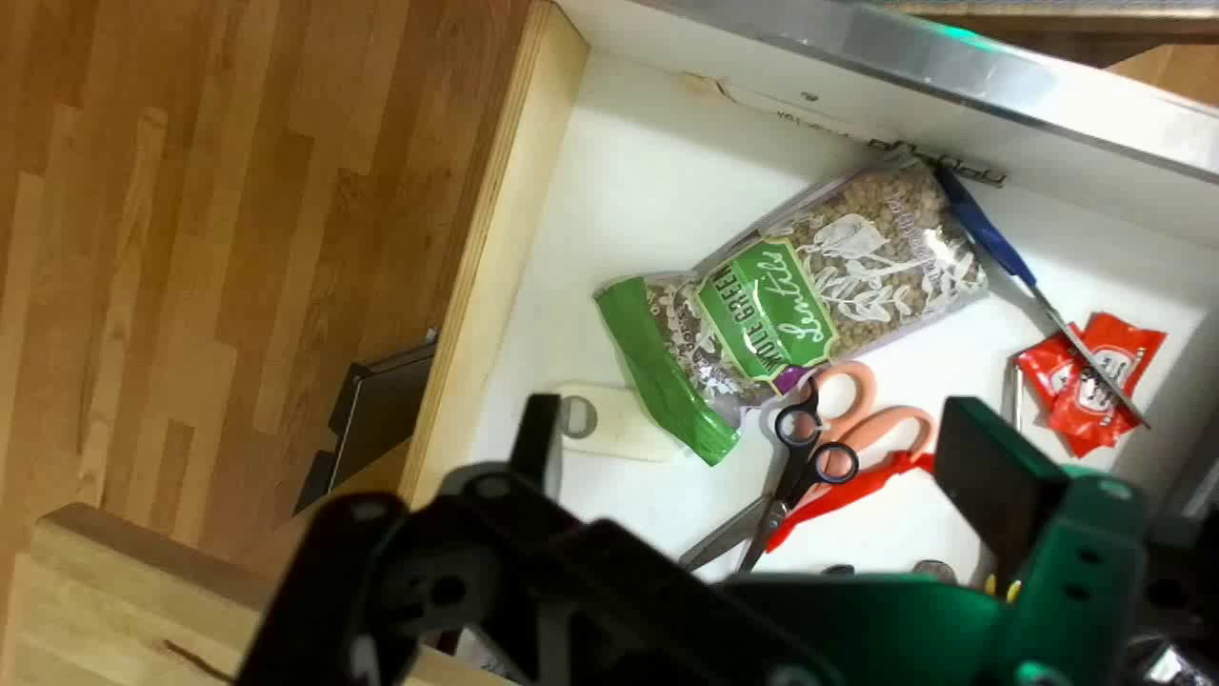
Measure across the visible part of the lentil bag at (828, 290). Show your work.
Physical span ≈ 21.1 cm
Opposite edges: (636, 387), (959, 225)
Apparent span = sqrt((959 - 636)^2 + (387 - 225)^2) = 361 px
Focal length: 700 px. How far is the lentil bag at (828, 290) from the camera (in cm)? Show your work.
Distance from the camera = focal length * physical span / apparent span = 700 * 21.1 / 361 = 40.9 cm
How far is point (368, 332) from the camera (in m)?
1.370
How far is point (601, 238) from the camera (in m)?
0.467
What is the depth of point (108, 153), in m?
1.391
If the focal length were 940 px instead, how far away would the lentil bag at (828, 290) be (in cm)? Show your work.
Distance from the camera = focal length * physical span / apparent span = 940 * 21.1 / 361 = 54.9 cm
